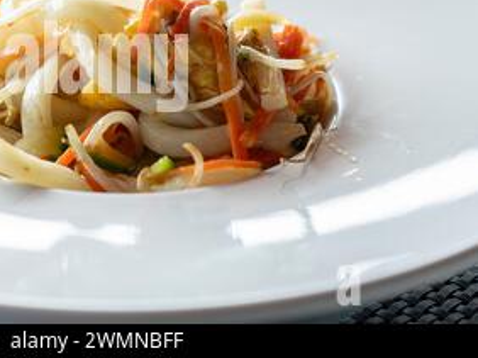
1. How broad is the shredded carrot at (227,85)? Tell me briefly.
The shredded carrot at (227,85) has a width of 0.4 centimetres.
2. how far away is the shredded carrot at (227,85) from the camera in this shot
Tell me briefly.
The shredded carrot at (227,85) appears at a camera distance of 55.0 centimetres.
